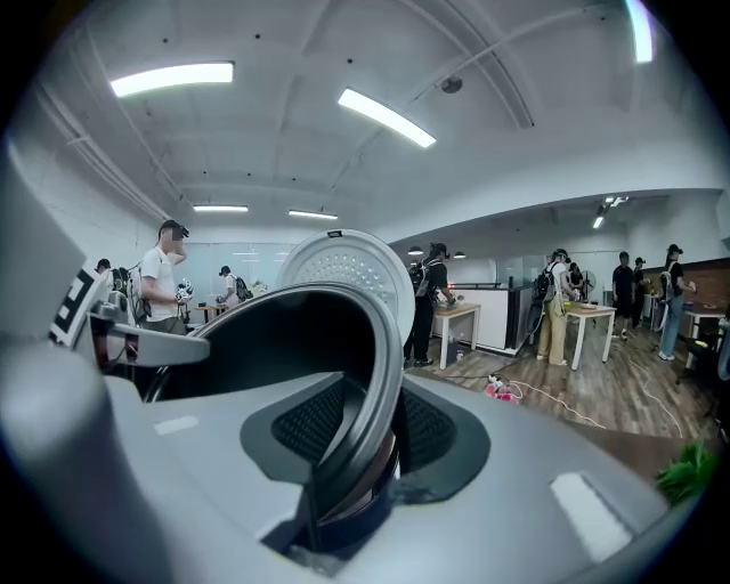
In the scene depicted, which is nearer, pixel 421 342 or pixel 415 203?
pixel 421 342

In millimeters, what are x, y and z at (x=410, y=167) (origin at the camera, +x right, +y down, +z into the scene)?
(893, -2663, 3225)

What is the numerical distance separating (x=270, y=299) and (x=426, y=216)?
3.615 meters

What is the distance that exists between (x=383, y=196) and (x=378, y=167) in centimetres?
93.5

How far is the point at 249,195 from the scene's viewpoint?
375.4 centimetres

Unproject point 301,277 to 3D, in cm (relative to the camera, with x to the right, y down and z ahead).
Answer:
(-12.8, -2.3, 31.6)

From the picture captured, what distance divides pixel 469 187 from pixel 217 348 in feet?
11.048

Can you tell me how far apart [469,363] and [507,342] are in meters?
0.702

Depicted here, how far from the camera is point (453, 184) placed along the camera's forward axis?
2591 mm

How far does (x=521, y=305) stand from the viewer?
6.514 feet

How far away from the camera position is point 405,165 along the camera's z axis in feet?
10.403

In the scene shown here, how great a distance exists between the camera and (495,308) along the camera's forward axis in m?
2.171

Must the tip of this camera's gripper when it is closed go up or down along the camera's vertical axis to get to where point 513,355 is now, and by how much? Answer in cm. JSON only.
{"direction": "down", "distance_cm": 86.2}

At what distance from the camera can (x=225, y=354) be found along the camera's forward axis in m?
0.146

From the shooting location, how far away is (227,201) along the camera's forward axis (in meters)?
3.664

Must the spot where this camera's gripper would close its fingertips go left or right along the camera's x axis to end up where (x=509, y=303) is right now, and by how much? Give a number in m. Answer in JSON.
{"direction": "right", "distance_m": 1.976}

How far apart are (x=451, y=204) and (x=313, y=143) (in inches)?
108.51

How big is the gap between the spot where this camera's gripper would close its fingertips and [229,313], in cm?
15.3

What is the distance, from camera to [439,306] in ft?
7.759

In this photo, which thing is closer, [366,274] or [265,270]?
[366,274]

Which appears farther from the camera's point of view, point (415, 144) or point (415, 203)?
point (415, 203)

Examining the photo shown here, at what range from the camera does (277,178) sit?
3.441 meters

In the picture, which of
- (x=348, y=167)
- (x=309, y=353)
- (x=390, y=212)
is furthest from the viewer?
(x=390, y=212)

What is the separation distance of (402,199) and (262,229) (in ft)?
12.790

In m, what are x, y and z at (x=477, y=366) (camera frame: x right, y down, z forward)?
(1.390, 0.986, 1.893)

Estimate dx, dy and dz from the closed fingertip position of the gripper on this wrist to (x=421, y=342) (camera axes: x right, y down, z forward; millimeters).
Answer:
(651, 595, 1908)

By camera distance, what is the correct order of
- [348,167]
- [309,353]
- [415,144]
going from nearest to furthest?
[309,353] → [415,144] → [348,167]
